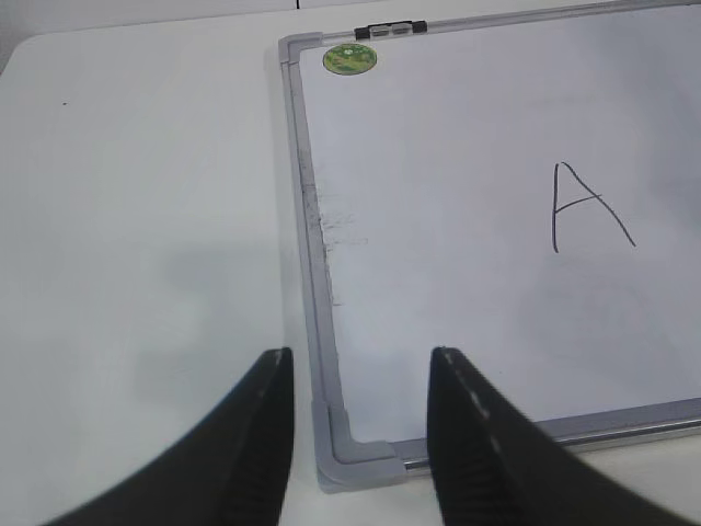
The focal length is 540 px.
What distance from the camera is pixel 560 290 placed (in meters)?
0.365

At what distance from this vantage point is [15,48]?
1.976 ft

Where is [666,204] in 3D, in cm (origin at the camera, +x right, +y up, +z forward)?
(23.7, 3.0, 40.8)

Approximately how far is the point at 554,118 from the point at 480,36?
0.462ft

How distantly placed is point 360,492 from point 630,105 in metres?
0.397

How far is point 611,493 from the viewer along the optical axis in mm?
67

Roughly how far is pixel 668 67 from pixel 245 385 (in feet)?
1.822

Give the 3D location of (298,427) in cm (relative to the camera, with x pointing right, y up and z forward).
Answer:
(-3.1, -10.8, 32.0)

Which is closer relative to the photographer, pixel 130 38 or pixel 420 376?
pixel 420 376

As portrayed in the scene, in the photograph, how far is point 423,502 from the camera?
29.3cm

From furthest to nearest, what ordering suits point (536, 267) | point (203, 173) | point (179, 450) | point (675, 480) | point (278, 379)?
point (203, 173)
point (536, 267)
point (675, 480)
point (278, 379)
point (179, 450)

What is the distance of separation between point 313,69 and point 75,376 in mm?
350

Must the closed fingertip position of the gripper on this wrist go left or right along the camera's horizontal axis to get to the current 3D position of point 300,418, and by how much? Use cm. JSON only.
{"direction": "left", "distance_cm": 3.2}

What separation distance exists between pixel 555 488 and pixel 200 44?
1.986 ft

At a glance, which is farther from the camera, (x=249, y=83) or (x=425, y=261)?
(x=249, y=83)

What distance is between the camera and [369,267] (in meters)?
0.384

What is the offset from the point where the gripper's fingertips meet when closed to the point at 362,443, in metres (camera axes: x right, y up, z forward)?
(0.004, -0.081, 0.186)

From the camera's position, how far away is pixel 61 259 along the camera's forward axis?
0.412 m

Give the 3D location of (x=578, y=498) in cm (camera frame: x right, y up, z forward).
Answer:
(2.8, -3.1, 6.6)

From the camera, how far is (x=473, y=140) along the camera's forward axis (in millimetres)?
461

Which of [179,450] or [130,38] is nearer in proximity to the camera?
[179,450]

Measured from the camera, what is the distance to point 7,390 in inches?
13.65

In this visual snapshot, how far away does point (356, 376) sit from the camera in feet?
1.093

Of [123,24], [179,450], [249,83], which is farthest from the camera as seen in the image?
[123,24]

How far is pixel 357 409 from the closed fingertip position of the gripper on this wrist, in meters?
0.210

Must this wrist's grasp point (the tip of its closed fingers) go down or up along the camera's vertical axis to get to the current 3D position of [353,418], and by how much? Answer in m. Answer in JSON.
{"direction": "down", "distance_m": 0.070}

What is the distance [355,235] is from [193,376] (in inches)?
5.90
